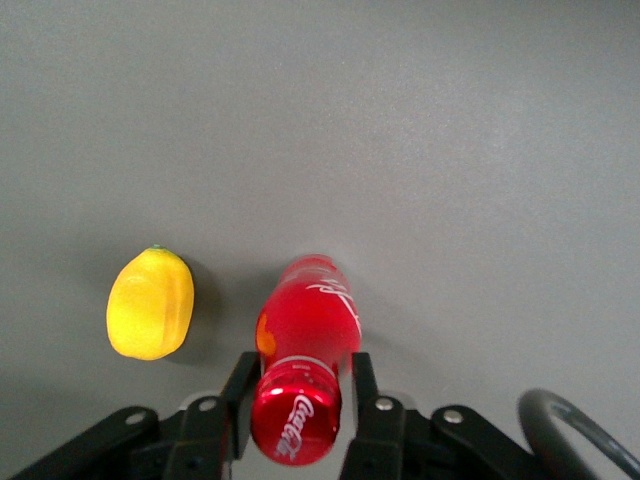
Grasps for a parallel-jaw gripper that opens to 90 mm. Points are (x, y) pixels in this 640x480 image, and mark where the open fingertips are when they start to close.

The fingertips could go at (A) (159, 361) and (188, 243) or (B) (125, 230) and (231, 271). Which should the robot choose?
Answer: A

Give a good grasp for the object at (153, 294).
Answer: [[108, 280], [214, 319]]

